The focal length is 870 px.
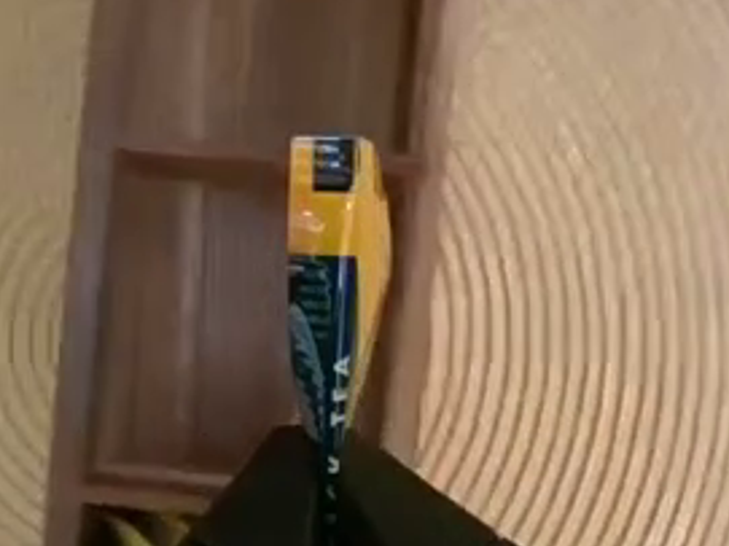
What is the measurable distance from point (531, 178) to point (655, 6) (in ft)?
0.18

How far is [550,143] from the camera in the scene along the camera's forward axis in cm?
24.3

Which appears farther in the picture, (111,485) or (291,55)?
(291,55)

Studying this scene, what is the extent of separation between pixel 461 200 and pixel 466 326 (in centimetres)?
3.4

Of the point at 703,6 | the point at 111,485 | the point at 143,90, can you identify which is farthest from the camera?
the point at 703,6

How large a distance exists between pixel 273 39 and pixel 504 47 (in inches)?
2.43

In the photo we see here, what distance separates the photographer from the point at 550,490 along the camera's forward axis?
9.33 inches

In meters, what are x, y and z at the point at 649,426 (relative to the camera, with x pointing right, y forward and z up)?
(0.074, 0.240, -0.041)

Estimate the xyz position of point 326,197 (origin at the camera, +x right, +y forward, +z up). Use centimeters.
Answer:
(-0.5, 10.4, 0.9)

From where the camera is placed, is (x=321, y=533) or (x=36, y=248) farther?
(x=36, y=248)

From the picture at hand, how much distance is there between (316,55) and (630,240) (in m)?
0.10

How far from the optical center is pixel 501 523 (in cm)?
23.6

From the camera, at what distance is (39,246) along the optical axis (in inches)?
8.96

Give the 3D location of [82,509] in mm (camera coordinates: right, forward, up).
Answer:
(-60, 178, -50)

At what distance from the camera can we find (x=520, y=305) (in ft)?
0.79

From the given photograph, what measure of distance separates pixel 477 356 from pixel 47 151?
0.13 meters

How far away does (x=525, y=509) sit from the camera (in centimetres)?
23.6

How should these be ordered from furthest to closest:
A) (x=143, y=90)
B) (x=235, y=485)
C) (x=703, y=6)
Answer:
1. (x=703, y=6)
2. (x=143, y=90)
3. (x=235, y=485)

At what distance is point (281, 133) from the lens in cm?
22.8

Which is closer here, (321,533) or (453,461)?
(321,533)

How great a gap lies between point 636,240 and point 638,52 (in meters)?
0.05

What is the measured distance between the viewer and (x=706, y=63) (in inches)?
9.75

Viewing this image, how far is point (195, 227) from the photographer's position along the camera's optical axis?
228 mm
